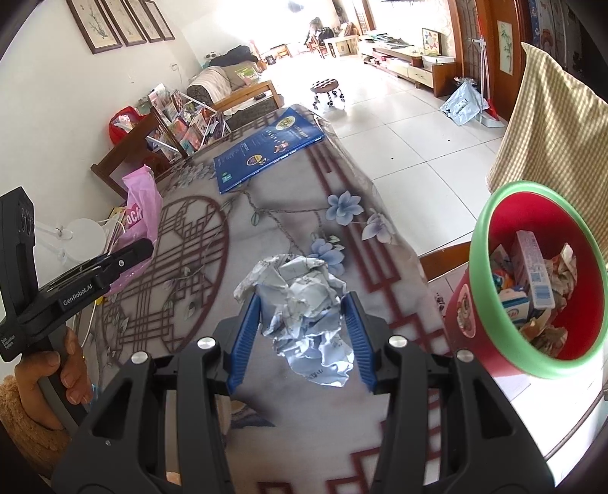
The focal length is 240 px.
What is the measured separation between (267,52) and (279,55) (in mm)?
303

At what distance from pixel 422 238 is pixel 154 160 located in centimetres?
137.8

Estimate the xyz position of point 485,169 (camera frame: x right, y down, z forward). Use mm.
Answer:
(1192, -492, 1133)

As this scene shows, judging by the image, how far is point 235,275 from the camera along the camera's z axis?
342 millimetres

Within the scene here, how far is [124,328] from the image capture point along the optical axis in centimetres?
36.4

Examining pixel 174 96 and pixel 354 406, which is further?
pixel 174 96

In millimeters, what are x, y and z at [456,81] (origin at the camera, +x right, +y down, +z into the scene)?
(1417, -1507, 1408)

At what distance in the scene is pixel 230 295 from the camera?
12.82 inches

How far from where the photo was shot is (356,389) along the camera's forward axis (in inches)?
8.19

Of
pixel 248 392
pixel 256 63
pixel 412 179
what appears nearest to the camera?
pixel 248 392

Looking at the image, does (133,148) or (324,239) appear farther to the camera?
(133,148)

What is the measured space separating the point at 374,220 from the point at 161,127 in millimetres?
1097

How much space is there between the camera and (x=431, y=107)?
5.416ft

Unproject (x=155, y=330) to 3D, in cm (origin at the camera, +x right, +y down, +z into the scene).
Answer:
(-26.2, 14.9, 33.6)

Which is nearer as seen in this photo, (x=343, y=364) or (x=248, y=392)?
(x=343, y=364)

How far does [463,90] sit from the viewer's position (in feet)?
4.34

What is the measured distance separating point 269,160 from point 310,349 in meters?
0.43

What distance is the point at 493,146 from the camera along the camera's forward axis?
1.20 m

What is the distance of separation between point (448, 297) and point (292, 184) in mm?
375

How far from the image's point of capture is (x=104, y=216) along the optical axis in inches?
28.46

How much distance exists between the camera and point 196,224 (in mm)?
449

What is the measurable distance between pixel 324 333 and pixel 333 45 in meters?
4.75

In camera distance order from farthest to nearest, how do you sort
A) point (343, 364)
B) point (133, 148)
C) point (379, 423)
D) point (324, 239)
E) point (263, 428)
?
point (133, 148) > point (324, 239) > point (263, 428) > point (379, 423) > point (343, 364)
